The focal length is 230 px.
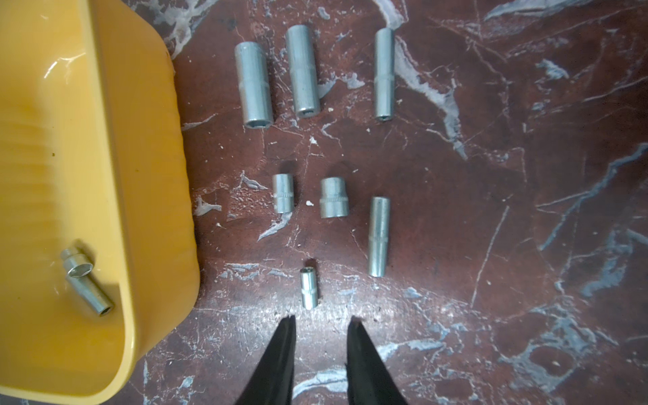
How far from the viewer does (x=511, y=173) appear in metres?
0.13

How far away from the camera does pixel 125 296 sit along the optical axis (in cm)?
11.7

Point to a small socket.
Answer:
[309, 290]

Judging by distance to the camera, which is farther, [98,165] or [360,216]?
[98,165]

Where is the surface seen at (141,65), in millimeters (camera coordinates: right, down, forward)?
(-110, -77, 141)

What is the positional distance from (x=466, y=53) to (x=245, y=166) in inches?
6.16

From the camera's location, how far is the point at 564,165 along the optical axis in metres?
0.13

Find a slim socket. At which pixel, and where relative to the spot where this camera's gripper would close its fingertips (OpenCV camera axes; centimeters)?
[96, 298], offset (-19.5, 3.0, 10.3)

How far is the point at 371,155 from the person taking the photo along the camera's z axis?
0.487 feet

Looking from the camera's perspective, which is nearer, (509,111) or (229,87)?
(509,111)

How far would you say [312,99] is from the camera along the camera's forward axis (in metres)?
0.14

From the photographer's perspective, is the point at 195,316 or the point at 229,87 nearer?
the point at 229,87

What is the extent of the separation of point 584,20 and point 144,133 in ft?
0.82

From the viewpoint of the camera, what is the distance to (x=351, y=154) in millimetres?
151

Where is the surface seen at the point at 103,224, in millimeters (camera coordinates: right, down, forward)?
(-191, 20, 201)

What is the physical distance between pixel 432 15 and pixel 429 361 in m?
0.20

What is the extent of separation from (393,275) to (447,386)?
0.243 feet

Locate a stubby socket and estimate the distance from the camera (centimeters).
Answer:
(78,262), 19.7 centimeters

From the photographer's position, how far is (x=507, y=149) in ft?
0.43

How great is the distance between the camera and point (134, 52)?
0.449 ft
